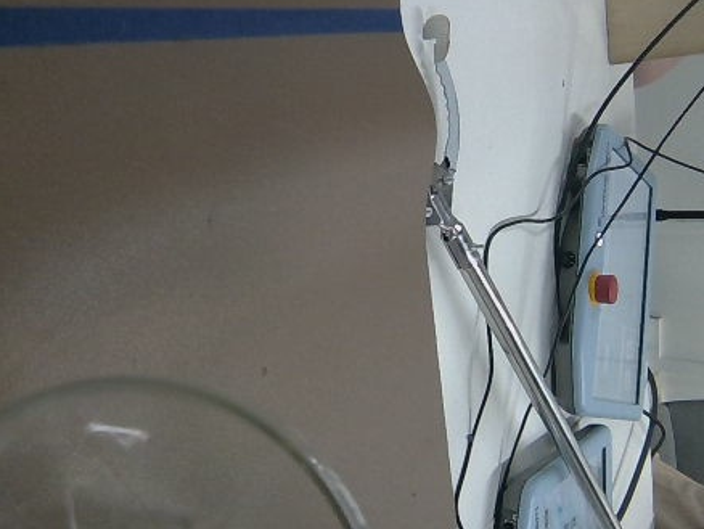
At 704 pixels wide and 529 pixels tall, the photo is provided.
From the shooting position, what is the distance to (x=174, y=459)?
0.227m

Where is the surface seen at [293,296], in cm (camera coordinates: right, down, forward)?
(-2.2, 1.2, 27.5)

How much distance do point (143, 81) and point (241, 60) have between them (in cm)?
4.3

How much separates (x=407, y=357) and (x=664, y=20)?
2.403 ft

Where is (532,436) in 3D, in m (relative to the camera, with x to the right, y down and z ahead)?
(0.182, 0.173, 0.762)

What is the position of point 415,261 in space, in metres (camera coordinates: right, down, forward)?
(0.029, -0.002, 0.344)

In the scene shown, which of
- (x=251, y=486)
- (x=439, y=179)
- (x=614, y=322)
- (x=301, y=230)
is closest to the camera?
(x=251, y=486)

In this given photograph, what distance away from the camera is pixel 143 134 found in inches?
8.61

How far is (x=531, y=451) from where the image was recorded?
0.761 m

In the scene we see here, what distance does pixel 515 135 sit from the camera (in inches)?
28.32

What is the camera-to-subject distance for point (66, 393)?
0.200 m

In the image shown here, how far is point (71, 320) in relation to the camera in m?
0.201

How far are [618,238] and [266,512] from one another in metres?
0.722

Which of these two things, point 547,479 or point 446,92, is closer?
point 446,92

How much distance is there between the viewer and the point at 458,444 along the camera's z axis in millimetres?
645

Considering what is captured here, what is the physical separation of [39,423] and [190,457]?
0.054m

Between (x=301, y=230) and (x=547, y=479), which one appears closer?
(x=301, y=230)

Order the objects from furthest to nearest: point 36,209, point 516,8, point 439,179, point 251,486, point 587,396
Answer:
point 587,396
point 516,8
point 439,179
point 251,486
point 36,209

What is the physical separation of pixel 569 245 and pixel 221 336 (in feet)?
2.075

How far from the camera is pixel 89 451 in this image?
0.669ft

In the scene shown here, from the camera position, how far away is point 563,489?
0.761m

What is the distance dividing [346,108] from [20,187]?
0.143 meters

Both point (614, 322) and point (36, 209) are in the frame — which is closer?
point (36, 209)
